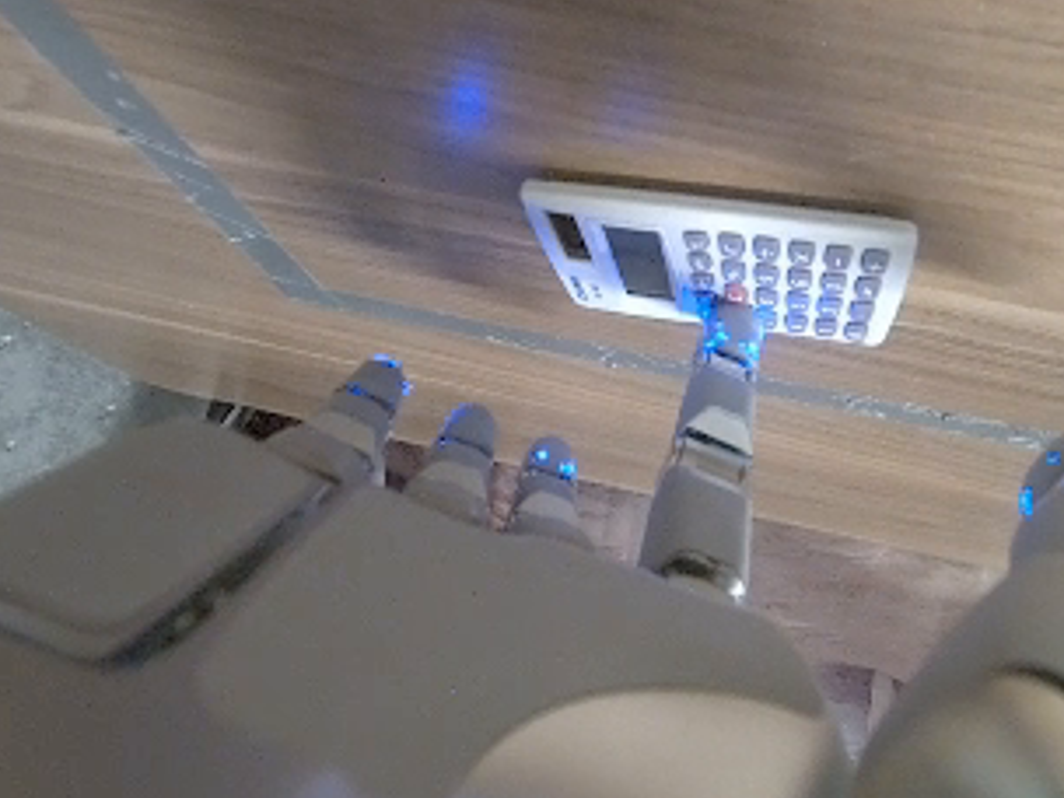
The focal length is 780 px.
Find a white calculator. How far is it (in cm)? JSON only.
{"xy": [652, 250], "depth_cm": 17.9}
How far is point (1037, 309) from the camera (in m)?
0.18
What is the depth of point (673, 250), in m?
0.18
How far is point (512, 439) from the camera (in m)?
0.45
